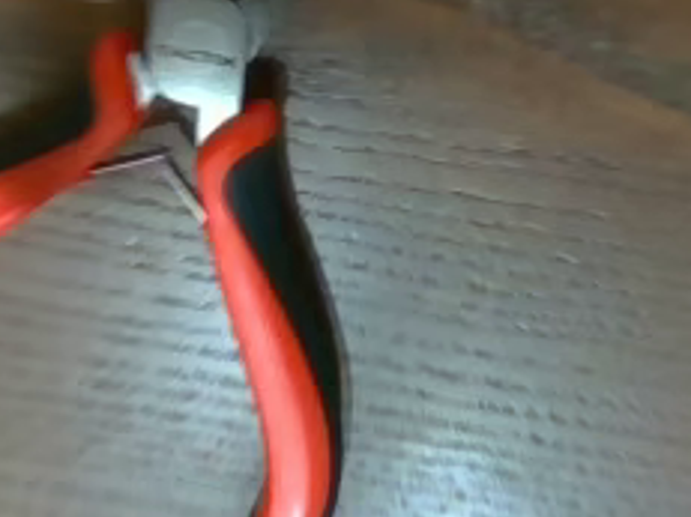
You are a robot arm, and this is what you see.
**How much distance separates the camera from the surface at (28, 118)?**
144 millimeters

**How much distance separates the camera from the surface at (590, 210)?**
146 millimeters

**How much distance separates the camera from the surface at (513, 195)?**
145 millimeters

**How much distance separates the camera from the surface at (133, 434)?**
163 millimeters

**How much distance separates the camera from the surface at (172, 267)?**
152 millimeters

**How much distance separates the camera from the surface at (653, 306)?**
151 millimeters

